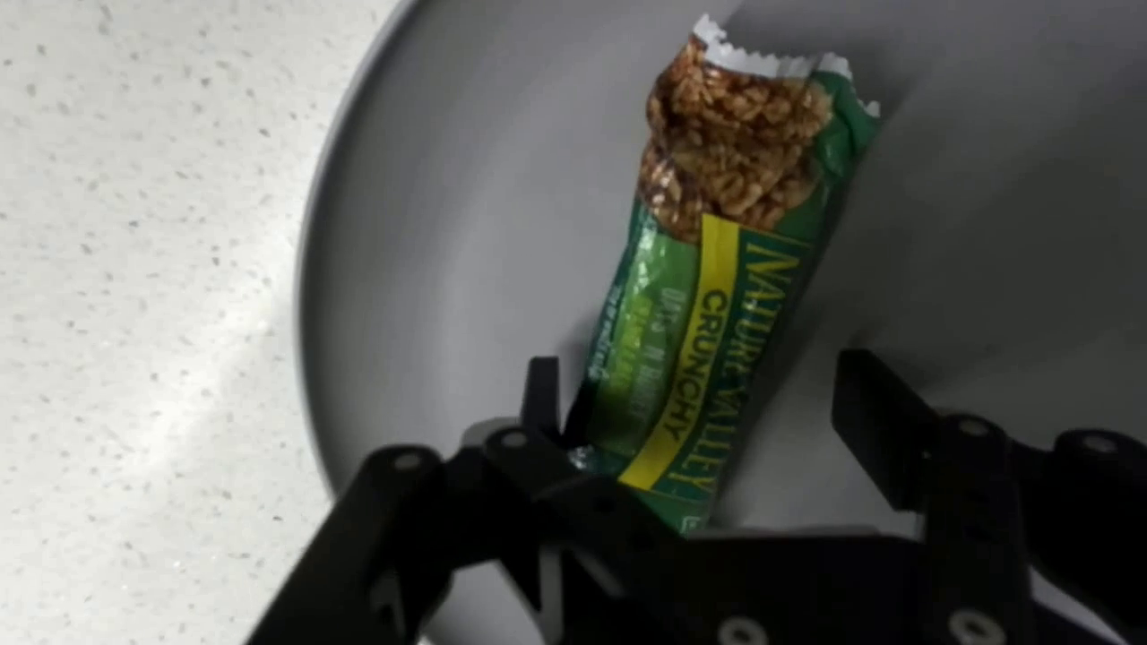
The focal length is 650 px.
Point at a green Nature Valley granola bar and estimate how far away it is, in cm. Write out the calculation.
Position in the image: (763, 124)
Endpoints: (628, 236), (791, 307)
Size in the image = √((791 - 628)² + (307 - 236)²) = 178 px
Physical size ≈ 3.9 cm
Distance from the camera = focal length · physical size / size in the image = 650 · 3.9 / 178 = 14.2 cm
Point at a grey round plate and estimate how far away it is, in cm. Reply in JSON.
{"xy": [981, 274], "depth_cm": 16.1}
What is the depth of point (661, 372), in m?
0.14
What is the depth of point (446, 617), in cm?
19.3
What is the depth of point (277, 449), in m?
0.20
